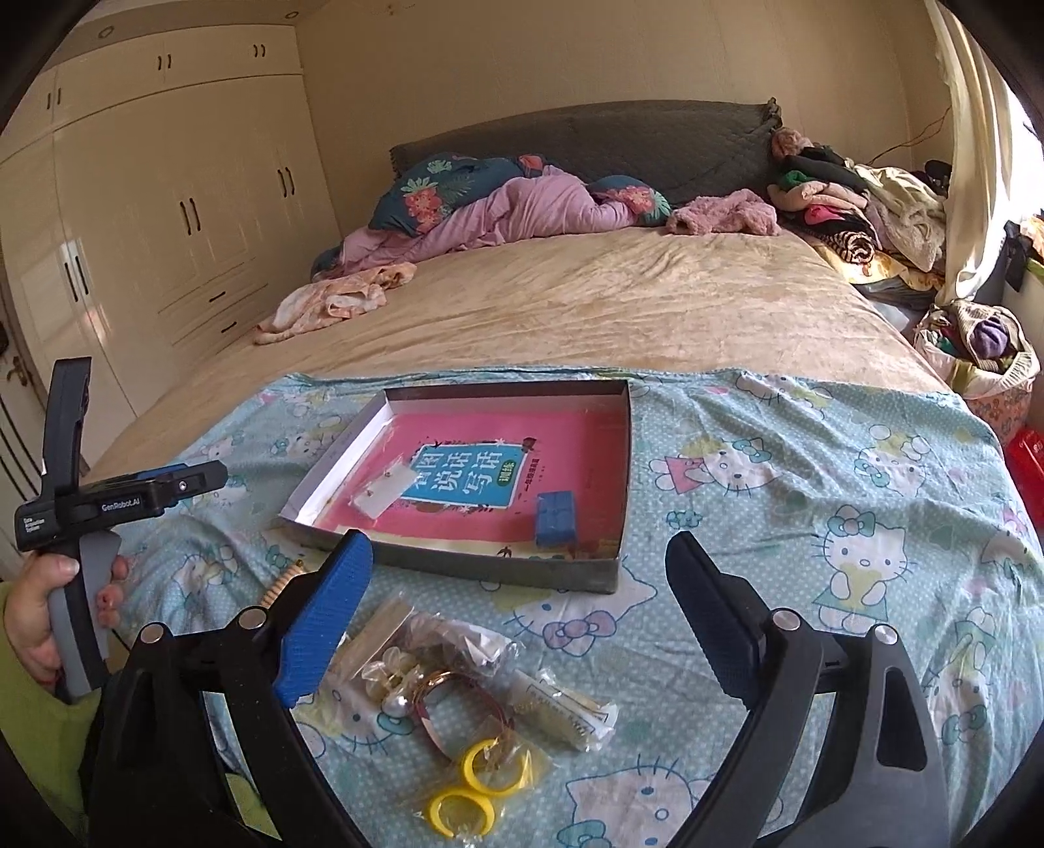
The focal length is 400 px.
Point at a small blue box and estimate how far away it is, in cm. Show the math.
Position in the image: (555, 517)
Edge pixels: (535, 520), (575, 518)
Size in pixels = √((575 − 535)² + (520 − 518)²) = 40 px
Physical size ≈ 2.9 cm
Depth = focal length × physical size / size in pixels = 400 × 2.9 / 40 = 29.0 cm
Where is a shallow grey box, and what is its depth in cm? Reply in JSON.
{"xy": [496, 566], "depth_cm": 26.2}
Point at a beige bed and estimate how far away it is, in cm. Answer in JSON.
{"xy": [588, 301], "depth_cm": 73.9}
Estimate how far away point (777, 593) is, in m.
0.22
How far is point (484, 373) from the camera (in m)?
0.55
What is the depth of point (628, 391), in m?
0.39
